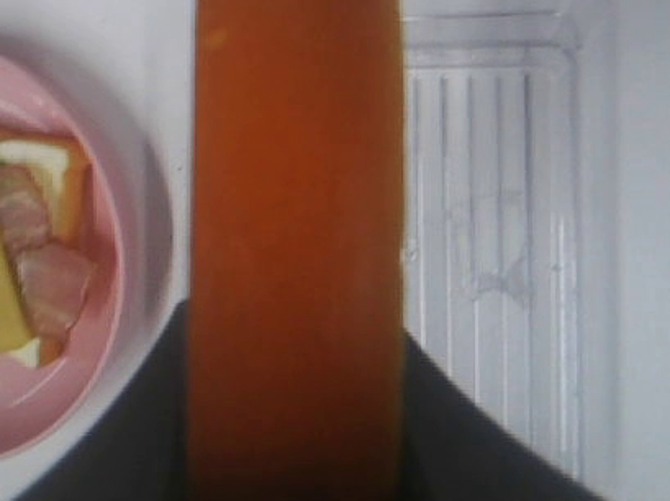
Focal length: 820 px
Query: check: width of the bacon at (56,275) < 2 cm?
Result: No.
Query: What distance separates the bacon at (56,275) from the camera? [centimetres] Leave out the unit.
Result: 37.0
